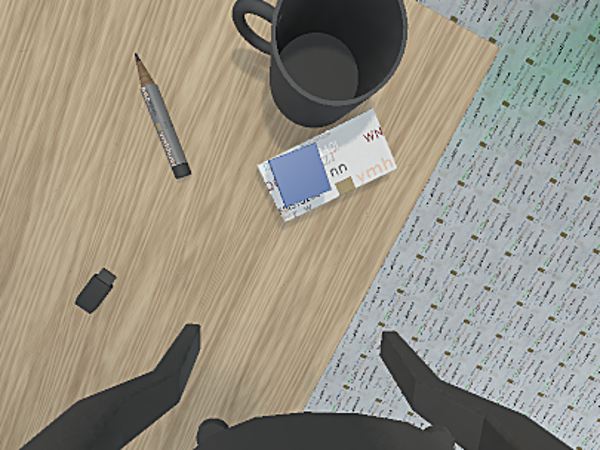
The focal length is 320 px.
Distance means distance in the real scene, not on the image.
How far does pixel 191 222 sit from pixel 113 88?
15.4 centimetres

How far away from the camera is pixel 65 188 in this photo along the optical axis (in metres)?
0.320

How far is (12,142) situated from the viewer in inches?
12.11

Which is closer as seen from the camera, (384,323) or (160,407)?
(160,407)

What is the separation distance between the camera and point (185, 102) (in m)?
0.320

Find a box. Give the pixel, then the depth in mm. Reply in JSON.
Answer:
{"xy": [342, 159], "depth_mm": 314}

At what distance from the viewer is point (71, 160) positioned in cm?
31.7

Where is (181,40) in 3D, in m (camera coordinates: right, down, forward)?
(-0.117, -0.179, 0.311)

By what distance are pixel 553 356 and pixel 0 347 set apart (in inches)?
72.01

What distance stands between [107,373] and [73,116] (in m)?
0.289

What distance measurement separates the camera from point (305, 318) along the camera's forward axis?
37.0 centimetres

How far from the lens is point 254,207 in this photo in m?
0.344

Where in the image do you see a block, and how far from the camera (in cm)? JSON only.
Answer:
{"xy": [300, 175], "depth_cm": 27.1}

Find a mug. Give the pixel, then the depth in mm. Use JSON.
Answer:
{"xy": [329, 37], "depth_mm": 322}

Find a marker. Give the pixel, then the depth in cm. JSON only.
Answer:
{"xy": [162, 122], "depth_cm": 30.5}

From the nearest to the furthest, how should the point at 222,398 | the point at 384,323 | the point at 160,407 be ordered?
the point at 160,407
the point at 222,398
the point at 384,323

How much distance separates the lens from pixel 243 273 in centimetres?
35.4

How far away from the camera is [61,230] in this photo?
0.326m

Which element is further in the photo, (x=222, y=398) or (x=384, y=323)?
(x=384, y=323)

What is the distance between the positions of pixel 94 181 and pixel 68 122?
62 mm

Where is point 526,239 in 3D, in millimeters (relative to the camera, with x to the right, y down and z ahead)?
(877, 58, 1342)

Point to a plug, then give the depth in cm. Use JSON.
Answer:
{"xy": [95, 290], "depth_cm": 33.1}
